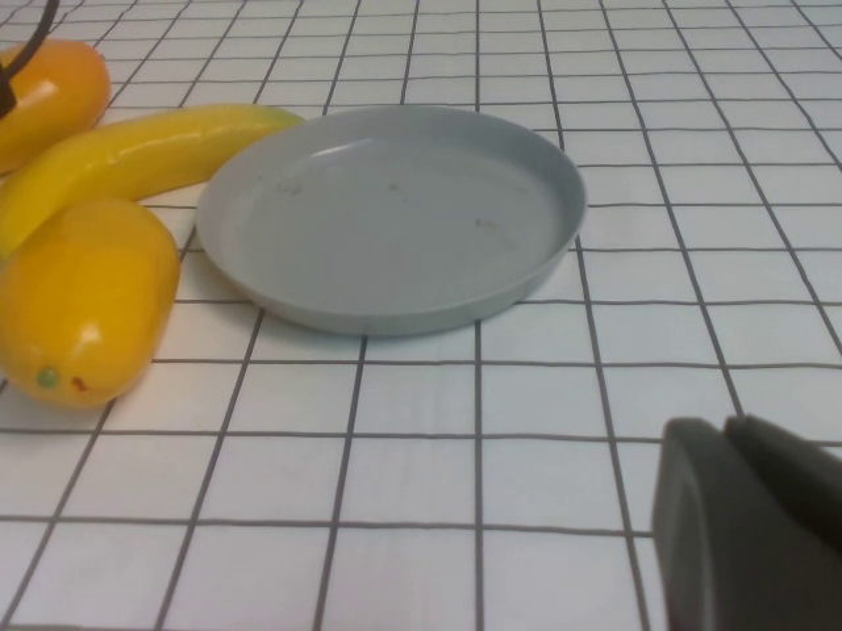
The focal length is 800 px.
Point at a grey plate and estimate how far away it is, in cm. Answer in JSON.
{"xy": [404, 220], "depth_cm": 41.1}
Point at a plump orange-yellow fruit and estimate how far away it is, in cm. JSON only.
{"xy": [62, 88], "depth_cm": 44.8}
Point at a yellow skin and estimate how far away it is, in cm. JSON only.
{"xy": [88, 285], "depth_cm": 29.8}
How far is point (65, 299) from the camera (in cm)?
28.9
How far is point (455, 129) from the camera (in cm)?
47.2
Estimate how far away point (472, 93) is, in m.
0.535
